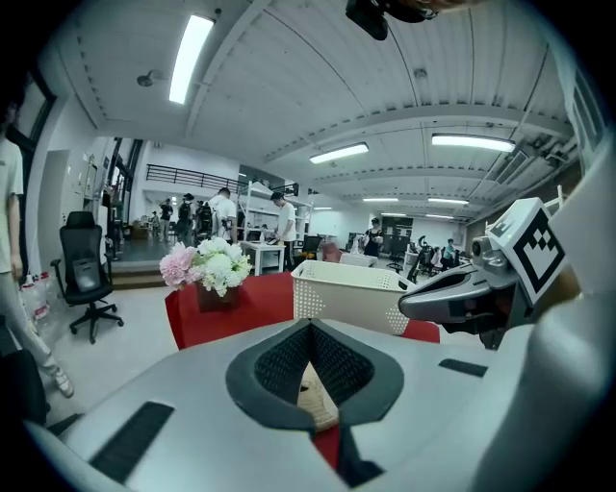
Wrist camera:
Q1. Depth of the spot at (356, 171) from the viewer?
A1. It's about 3.54 meters away.

Q2. From the camera, how far is the spot at (228, 134)?
A2. Somewhere near 2.22 meters.

Q3. What depth would a depth sensor at the camera report for the spot at (337, 222)?
A3. The depth is 5.36 meters.

Q4. Nearer to camera: the spot at (415, 276), or the spot at (272, 257)?
A4. Should be the spot at (415, 276).

Q5. Estimate how far the spot at (435, 176) lies from the spot at (272, 257) in the physical scene.
A5. My estimate is 4.28 meters.

Q6. What's the depth of the spot at (435, 176) in this frame?
A6. Maybe 2.52 meters.

Q7. How far is the spot at (356, 171) located from the spot at (337, 222)?
A7. Roughly 2.13 meters.

